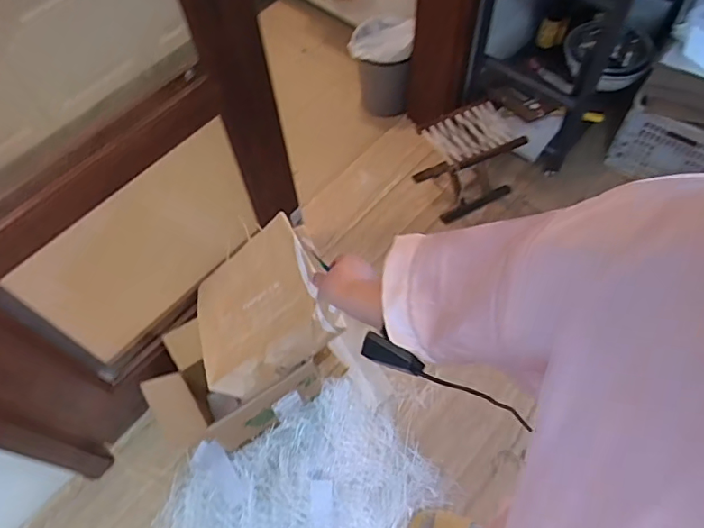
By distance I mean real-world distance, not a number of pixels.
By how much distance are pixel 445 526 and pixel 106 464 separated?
953 mm

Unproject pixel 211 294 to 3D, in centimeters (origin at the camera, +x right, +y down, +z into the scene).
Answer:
(-26.8, 5.8, 100.3)

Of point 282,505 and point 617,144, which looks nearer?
point 282,505

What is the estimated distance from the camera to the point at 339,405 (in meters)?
1.516

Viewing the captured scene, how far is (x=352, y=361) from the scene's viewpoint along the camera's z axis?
1563 mm

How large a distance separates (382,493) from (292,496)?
0.237 m

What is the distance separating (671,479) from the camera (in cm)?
20.9

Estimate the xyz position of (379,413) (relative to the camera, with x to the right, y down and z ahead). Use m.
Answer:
(0.078, 0.432, 1.525)

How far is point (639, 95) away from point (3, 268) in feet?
5.934

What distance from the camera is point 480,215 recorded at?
1858 mm

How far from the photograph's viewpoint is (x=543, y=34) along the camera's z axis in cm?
193.4

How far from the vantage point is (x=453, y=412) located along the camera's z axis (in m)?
1.547

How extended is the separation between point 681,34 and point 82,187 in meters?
1.706

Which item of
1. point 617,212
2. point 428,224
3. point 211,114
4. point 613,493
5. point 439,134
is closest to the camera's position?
point 613,493

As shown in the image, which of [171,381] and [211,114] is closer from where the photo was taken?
[211,114]

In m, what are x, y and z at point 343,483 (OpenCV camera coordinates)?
(-0.021, 0.577, 1.383)

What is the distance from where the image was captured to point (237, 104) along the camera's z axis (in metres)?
1.152

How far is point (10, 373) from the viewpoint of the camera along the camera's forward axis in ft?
3.429

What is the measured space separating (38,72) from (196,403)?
4.623 ft

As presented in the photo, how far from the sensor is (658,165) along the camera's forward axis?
1.824 m

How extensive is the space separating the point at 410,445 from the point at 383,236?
763 mm

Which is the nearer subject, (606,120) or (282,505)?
(282,505)

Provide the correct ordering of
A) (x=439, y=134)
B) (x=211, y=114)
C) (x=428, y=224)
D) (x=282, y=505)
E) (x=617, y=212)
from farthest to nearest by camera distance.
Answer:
(x=428, y=224) → (x=439, y=134) → (x=282, y=505) → (x=211, y=114) → (x=617, y=212)
